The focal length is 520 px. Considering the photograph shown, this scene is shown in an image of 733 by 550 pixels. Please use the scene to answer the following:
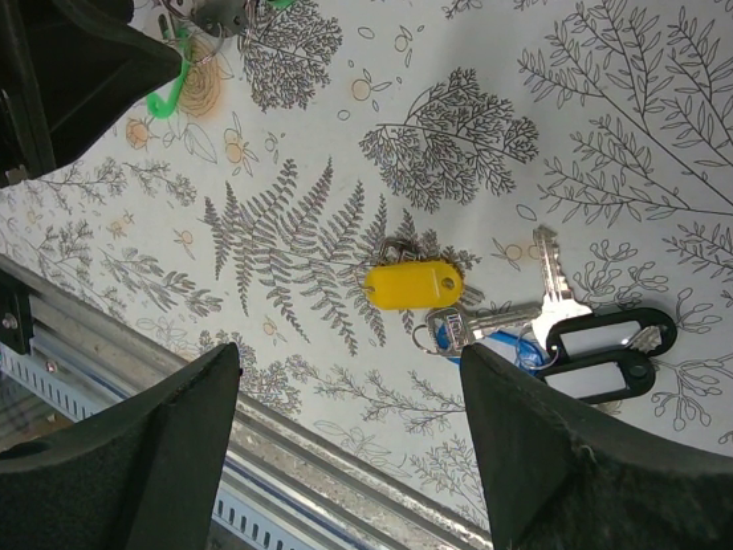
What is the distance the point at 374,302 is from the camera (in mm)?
252

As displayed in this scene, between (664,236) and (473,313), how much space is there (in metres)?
0.081

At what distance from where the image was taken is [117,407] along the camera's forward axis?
0.095m

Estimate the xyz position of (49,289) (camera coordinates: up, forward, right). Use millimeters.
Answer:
(-11, 397, -248)

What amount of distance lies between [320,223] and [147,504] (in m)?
0.187

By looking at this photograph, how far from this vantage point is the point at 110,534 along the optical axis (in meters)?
0.070

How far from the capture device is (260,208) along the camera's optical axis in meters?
0.273

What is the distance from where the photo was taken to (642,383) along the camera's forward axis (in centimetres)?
20.4

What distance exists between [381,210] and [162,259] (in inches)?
6.26

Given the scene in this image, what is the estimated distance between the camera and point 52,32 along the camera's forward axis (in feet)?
0.549

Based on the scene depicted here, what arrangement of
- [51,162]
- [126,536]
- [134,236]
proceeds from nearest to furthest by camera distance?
[126,536], [51,162], [134,236]

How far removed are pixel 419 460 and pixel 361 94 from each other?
0.188 m

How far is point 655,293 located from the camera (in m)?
0.198

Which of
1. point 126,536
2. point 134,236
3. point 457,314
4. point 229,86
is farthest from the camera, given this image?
point 134,236

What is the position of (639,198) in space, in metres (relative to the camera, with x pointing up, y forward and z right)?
(0.028, 0.190, 0.099)

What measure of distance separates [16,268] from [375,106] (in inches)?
13.74

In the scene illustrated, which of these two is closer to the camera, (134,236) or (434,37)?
(434,37)

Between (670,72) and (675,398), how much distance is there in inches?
4.82

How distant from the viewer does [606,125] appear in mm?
188

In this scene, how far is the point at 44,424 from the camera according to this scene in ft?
1.570

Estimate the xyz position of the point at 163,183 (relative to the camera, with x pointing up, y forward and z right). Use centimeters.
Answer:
(5.3, 30.0, -11.8)

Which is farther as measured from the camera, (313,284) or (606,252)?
(313,284)

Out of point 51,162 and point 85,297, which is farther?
point 85,297
